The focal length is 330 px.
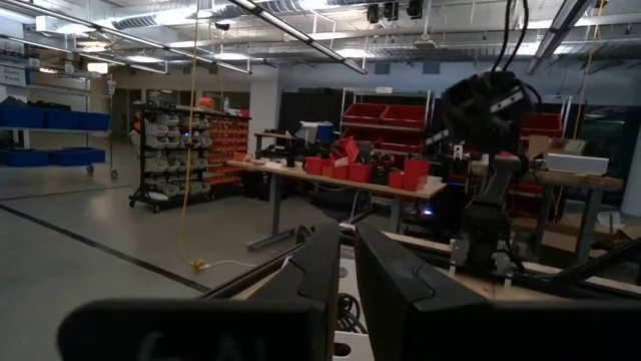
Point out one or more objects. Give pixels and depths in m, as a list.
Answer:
- red-bin shelving (386, 115): 4.541 m

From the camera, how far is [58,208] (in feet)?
11.101

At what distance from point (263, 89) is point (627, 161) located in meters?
4.953

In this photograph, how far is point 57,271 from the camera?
2.168 metres

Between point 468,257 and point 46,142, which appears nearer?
point 468,257

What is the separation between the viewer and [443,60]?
182.42 inches

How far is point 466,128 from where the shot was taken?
518 mm

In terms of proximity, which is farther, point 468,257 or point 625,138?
point 625,138

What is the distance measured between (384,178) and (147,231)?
2.251m

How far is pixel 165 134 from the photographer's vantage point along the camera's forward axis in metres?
3.837

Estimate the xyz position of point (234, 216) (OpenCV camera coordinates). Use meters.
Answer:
(-1.004, 0.373, 3.700)

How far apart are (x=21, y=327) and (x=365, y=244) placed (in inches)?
89.74

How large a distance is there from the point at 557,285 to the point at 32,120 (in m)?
5.453

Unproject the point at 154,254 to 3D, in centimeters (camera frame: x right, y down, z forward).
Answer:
(-133.4, 56.2, 255.8)

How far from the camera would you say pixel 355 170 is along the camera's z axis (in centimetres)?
230.3

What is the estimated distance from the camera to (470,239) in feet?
2.275

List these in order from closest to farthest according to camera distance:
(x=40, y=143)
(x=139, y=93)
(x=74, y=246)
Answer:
(x=74, y=246)
(x=40, y=143)
(x=139, y=93)

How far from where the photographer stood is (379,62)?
4976 mm
